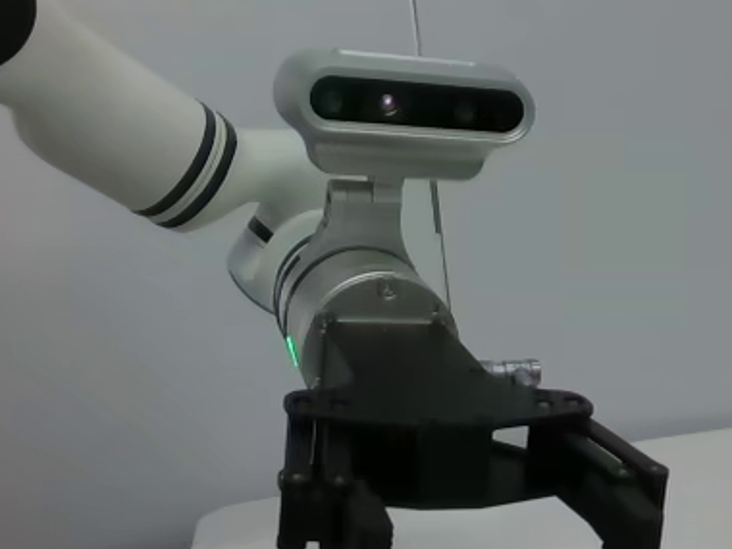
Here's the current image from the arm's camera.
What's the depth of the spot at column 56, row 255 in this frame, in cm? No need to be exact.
84
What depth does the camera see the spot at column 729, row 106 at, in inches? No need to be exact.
33
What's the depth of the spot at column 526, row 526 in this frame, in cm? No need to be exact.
77
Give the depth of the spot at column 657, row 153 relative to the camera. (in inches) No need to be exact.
34
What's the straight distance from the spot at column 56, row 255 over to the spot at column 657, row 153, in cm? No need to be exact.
44
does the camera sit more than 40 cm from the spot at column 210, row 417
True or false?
True.
